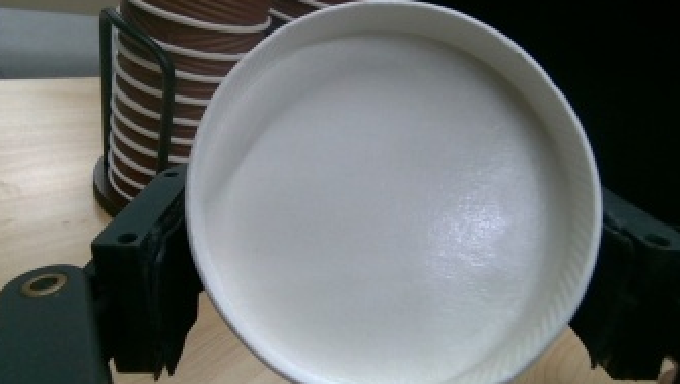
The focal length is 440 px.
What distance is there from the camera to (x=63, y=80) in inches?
16.07

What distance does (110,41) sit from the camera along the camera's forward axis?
0.833ft

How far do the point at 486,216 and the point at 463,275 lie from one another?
0.041 ft

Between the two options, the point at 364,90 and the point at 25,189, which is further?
the point at 25,189

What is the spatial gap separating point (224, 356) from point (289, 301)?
0.176 m

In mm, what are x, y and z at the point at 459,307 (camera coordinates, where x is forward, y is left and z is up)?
(84, -22, -22)

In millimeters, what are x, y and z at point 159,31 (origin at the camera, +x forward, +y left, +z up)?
(226, 96, 85)

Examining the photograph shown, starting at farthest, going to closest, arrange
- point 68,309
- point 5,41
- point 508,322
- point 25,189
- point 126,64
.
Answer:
point 5,41, point 25,189, point 126,64, point 508,322, point 68,309

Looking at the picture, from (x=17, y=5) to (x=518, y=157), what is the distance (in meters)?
1.683

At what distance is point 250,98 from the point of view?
0.276 feet

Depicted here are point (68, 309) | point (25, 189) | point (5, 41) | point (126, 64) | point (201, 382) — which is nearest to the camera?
point (68, 309)

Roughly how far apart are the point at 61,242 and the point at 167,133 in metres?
0.096

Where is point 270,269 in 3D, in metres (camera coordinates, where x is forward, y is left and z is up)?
(0.084, 0.013, -0.015)

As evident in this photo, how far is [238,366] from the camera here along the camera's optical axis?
23.4 cm

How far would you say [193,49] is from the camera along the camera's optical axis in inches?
9.09

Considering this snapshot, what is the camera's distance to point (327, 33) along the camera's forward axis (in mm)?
85

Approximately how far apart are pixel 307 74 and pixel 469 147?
3.6 centimetres

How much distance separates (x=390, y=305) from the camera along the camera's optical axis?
3.31 inches

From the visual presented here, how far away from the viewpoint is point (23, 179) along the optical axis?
0.947ft

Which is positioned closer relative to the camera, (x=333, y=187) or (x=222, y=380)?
(x=333, y=187)

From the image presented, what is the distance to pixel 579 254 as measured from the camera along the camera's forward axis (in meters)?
0.078

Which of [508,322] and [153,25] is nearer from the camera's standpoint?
[508,322]
